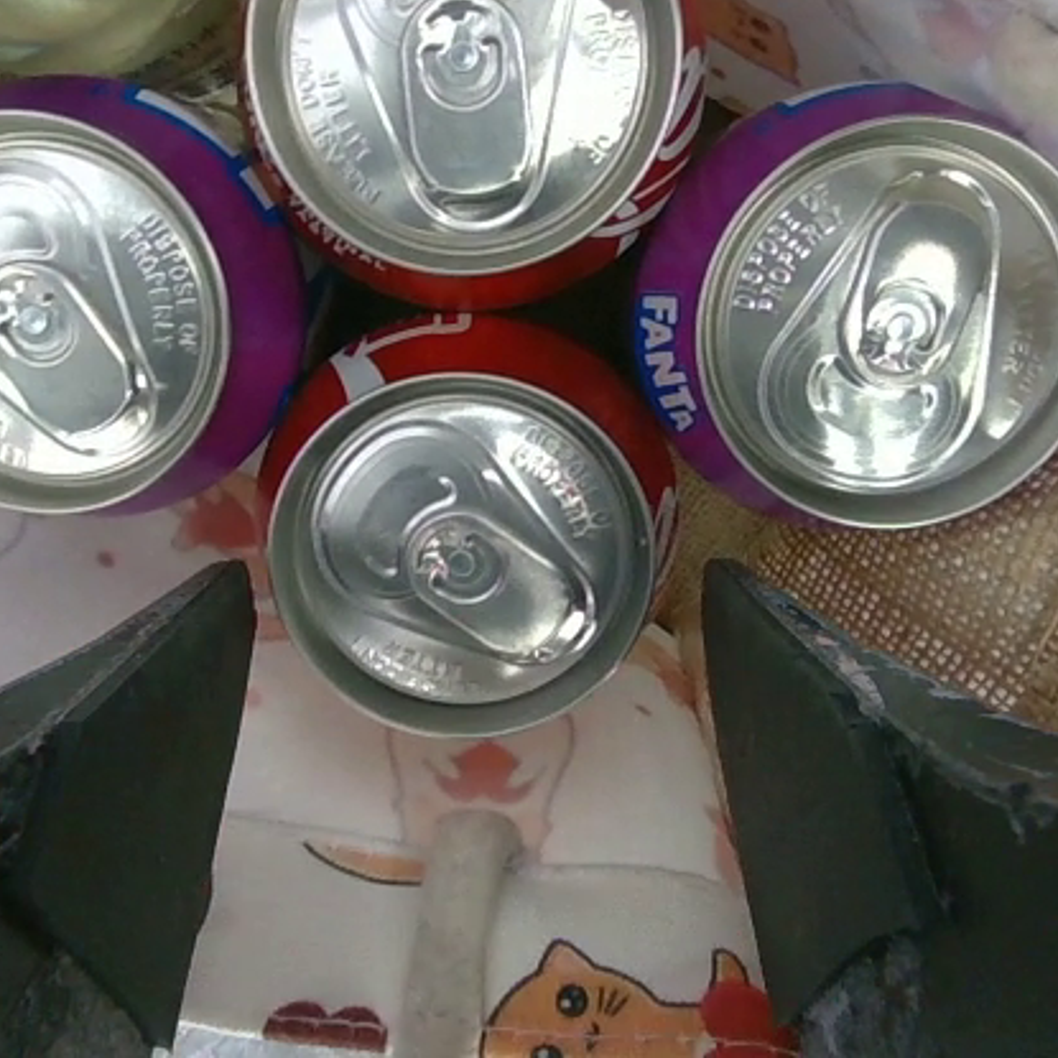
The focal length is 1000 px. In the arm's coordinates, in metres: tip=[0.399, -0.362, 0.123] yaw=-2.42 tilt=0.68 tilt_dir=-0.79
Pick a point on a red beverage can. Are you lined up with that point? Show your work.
Red beverage can: pixel (475, 36)
Going straight down, the gripper lands at: (471, 572)
Error right in the picture ≈ 0.002 m
Error up in the picture ≈ 0.073 m
Picture right, in the arm's axes = (cos(yaw), sin(yaw)) = (cos(-2.42), sin(-2.42)) = (-0.751, -0.661)
Picture up, in the arm's axes = (-sin(yaw), cos(yaw)) = (0.661, -0.751)
Move = error right × picture right + error up × picture up = 0.002 × (-0.751, -0.661) + 0.073 × (0.661, -0.751) = (0.047, -0.056) m
Target = tip + move = (0.399, -0.362) + (0.047, -0.056) = (0.446, -0.418) m
Distance to move = √(0.047² + (-0.056)²) = 0.073 m
Lined up (within 0.02 m)? 0.073 ≥ 0.02, so no
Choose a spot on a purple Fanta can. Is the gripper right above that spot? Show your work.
Purple Fanta can: pixel (72, 299)
Going straight down, the gripper lands at: (471, 572)
Error right in the picture ≈ -0.052 m
Error up in the picture ≈ 0.041 m
Picture right, in the arm's axes = (cos(yaw), sin(yaw)) = (cos(-2.42), sin(-2.42)) = (-0.751, -0.661)
Picture up, in the arm's axes = (-sin(yaw), cos(yaw)) = (0.661, -0.751)
Move = error right × picture right + error up × picture up = -0.052 × (-0.751, -0.661) + 0.041 × (0.661, -0.751) = (0.066, 0.004) m
Target = tip + move = (0.399, -0.362) + (0.066, 0.004) = (0.465, -0.358) m
Distance to move = √(0.066² + 0.004²) = 0.066 m
Lined up (within 0.02 m)? 0.066 ≥ 0.02, so no
